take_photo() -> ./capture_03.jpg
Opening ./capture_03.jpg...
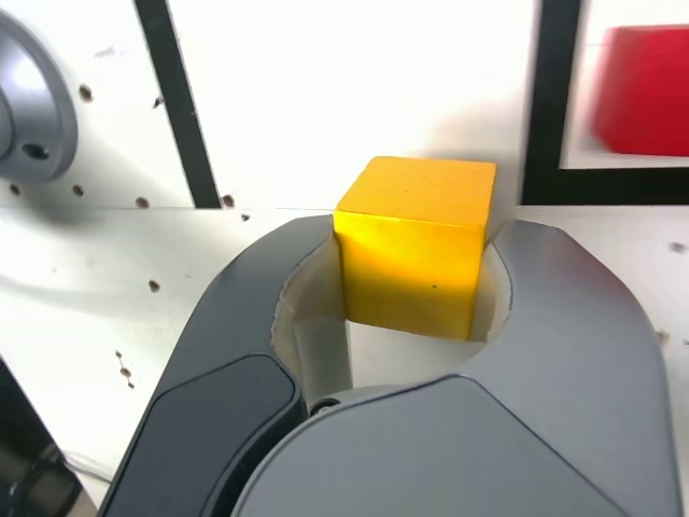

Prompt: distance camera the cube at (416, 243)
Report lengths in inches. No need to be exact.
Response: ~4 inches.

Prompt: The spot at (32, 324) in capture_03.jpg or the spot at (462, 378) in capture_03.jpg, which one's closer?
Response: The spot at (462, 378) in capture_03.jpg.

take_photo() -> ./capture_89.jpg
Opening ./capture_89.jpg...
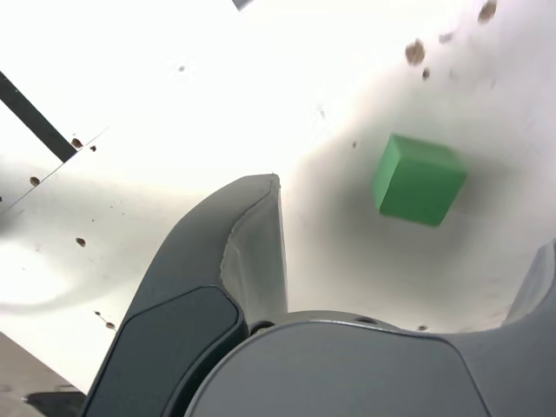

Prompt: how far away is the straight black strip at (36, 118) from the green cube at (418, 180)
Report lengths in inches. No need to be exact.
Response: ~11 inches.

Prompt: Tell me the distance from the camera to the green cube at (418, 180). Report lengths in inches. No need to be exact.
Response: ~8 inches.

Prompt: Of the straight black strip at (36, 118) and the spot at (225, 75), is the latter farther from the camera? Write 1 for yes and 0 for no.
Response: 0

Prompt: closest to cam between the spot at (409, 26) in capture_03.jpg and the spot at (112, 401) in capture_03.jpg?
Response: The spot at (409, 26) in capture_03.jpg.

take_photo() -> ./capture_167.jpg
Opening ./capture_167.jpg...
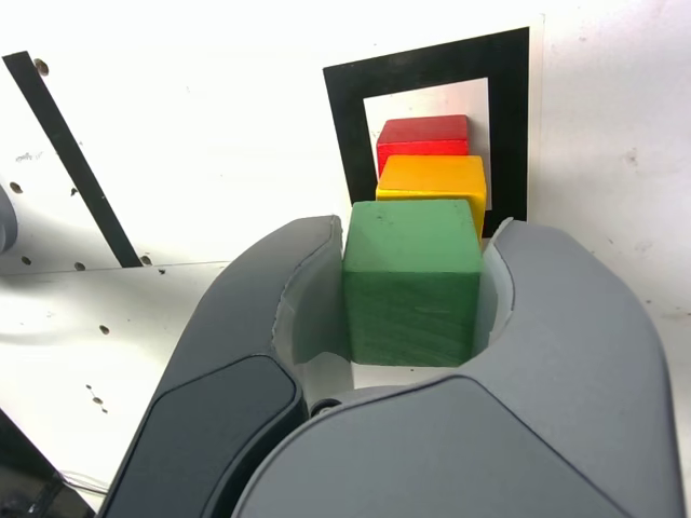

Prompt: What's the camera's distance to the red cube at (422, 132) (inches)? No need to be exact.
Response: ~8 inches.

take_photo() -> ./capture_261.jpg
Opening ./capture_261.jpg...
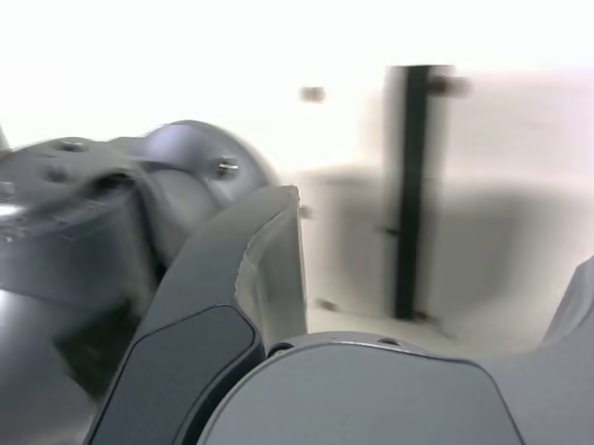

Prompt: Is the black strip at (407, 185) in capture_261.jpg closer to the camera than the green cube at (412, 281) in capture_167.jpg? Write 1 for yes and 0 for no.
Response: 0

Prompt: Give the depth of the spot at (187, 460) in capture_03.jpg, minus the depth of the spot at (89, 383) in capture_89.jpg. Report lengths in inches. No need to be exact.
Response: -16 inches.

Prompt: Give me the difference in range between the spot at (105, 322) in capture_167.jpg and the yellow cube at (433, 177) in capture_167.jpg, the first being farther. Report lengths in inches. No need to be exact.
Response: ~8 inches.

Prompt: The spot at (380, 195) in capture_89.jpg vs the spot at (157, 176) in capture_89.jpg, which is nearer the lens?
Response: The spot at (380, 195) in capture_89.jpg.

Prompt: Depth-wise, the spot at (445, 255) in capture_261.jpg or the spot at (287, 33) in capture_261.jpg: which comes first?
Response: The spot at (287, 33) in capture_261.jpg.

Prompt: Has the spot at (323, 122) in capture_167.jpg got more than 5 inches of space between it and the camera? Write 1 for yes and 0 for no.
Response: 1

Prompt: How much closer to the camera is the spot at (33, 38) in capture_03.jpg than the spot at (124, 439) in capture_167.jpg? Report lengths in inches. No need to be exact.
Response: 9 inches.

